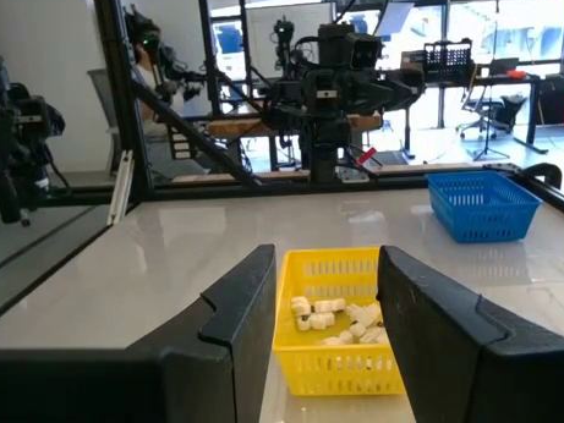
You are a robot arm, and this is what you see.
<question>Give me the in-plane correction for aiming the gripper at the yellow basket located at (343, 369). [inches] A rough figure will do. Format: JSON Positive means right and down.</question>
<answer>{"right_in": 1, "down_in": 7}</answer>
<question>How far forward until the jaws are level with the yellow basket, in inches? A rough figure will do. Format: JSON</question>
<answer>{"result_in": 6}</answer>
